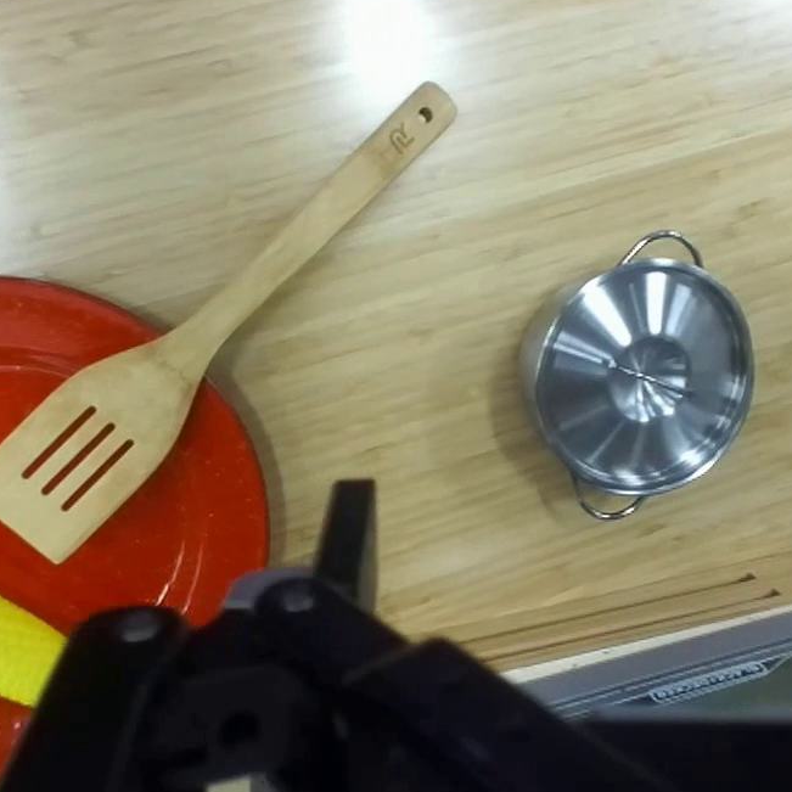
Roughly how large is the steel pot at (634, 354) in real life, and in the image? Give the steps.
Physical size ≈ 12.1 cm
Edge pixels: (542, 437), (741, 312)
Apparent size = √((741 - 542)² + (437 - 312)²) = 235 px
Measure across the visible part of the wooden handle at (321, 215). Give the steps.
Physical size ≈ 19.2 cm
Edge pixels: (172, 365), (445, 92)
Apparent size = √((445 - 172)² + (365 - 92)²) = 386 px
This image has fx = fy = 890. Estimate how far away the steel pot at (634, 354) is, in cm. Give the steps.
Distance = focal length · physical size / apparent size = 890 · 12.1 / 235 = 45.8 cm
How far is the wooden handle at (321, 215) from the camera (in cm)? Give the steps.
Distance = focal length · physical size / apparent size = 890 · 19.2 / 386 = 44.3 cm
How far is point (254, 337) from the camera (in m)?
0.462
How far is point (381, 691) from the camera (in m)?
0.091
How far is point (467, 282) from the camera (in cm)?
48.1
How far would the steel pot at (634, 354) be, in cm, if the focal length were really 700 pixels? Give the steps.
Distance = focal length · physical size / apparent size = 700 · 12.1 / 235 = 36.0 cm
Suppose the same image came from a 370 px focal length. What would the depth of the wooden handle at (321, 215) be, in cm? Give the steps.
Distance = focal length · physical size / apparent size = 370 · 19.2 / 386 = 18.4 cm
